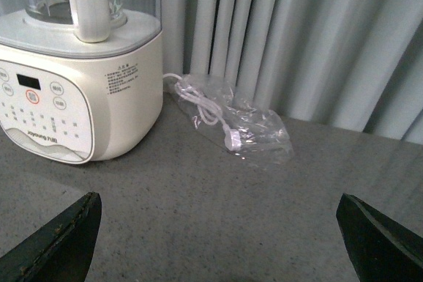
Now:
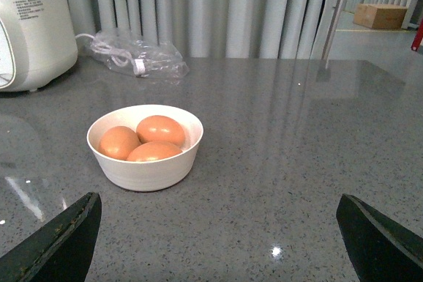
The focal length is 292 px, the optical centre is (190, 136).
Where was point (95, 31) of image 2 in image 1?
[183, 70]
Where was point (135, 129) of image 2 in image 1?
out of view
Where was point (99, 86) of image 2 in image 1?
[183, 164]
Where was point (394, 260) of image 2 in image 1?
on the gripper
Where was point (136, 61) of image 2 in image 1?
[231, 131]
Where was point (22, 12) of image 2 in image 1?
[112, 86]
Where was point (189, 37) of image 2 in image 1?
[294, 94]
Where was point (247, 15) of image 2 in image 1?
[379, 85]
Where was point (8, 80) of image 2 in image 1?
[83, 158]
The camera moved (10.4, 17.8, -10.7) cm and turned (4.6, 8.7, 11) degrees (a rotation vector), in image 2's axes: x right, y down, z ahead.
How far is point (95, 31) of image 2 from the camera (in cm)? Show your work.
Match in image 1: (183, 70)
Lens distortion: small
With the camera's turn undone = (183, 70) rotated by (-4.6, -8.7, -11) degrees = (128, 100)
Shift in y = 100 - 31 = 69 px
Pixels from centre = 100 - 136 = -36 px
Depth = (focal length × move down - pixels from centre × move ahead) / shift = (292 × 17.8 - (-36) × (-10.7)) / 69 = (5197.6 - 385.2) / 69 = 4812.4 / 69 = 69.7 cm
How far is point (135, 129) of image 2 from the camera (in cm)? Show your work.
Match in image 1: out of view, so can't triangulate
Depth by eye ≈ 35.0 cm
